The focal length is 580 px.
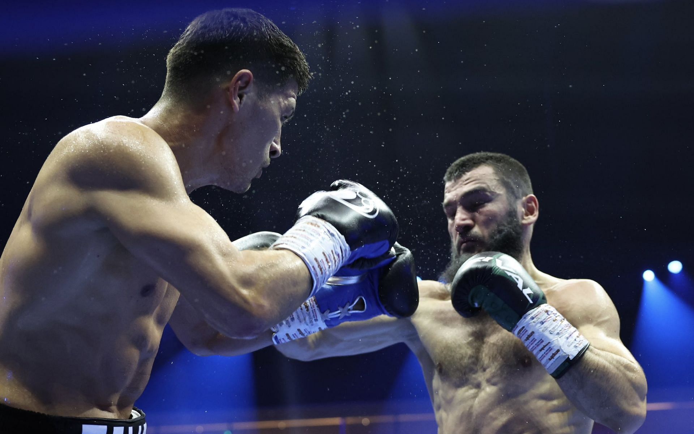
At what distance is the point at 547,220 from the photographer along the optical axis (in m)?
6.41

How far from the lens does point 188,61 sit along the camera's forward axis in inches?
62.1

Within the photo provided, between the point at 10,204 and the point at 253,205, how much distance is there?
1.91 meters

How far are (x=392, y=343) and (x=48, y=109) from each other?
10.1 feet

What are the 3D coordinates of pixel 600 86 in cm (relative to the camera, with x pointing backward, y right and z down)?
(-552, 242, -124)

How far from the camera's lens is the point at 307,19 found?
3.94 meters

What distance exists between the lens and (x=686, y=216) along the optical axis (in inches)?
254

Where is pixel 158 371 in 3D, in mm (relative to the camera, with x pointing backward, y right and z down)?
(-6629, -2152, 1763)

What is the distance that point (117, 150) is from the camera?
1.22m

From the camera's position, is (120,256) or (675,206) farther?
(675,206)

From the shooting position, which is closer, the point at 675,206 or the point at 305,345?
the point at 305,345

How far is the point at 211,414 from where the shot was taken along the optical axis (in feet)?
22.7

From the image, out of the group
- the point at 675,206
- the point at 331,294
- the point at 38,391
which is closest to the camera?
the point at 38,391

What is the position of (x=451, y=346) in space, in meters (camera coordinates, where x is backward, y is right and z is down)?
(-2.63, 0.47, 0.59)

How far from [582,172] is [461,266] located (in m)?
4.02

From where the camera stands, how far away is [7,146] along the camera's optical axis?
4.43 meters

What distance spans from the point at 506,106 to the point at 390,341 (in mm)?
3415

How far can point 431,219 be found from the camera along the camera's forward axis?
20.6 ft

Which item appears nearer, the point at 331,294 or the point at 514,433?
the point at 331,294

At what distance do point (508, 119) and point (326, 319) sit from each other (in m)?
4.24

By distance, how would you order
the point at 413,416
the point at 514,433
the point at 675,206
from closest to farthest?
the point at 514,433 < the point at 413,416 < the point at 675,206

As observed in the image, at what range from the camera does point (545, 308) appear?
2.30 m

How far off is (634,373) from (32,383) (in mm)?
2099
